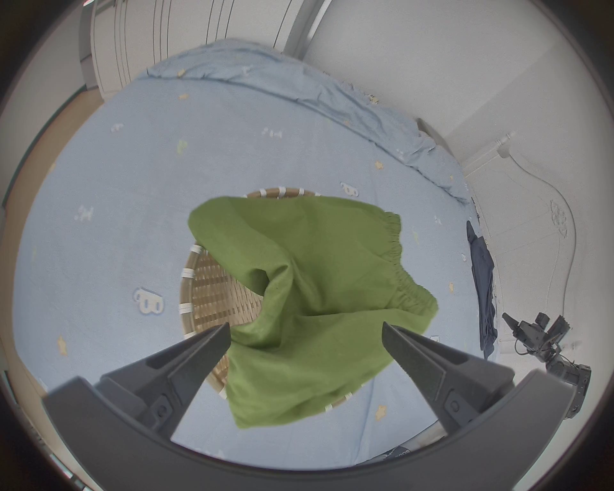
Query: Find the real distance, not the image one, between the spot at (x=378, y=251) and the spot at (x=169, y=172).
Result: 36.5 cm
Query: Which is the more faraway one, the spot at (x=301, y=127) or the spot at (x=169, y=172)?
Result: the spot at (x=301, y=127)
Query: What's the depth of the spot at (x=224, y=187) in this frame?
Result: 26.0 cm
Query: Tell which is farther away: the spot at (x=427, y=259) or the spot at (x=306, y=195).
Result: the spot at (x=427, y=259)
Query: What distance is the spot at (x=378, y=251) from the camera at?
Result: 19.5 cm
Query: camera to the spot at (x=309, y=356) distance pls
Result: 11.3 cm
